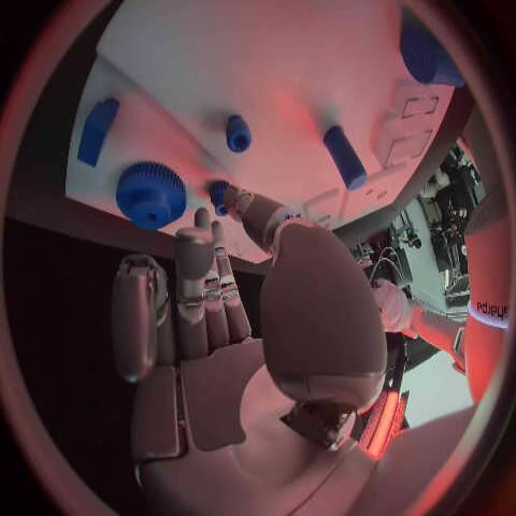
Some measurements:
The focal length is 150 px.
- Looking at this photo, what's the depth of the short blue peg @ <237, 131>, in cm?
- Estimated at 6.2 cm.
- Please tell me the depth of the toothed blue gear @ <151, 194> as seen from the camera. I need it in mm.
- Its depth is about 89 mm.
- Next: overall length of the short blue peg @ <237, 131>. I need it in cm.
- 1.8 cm or so.
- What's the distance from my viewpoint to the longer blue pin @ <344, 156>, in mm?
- Approximately 76 mm.
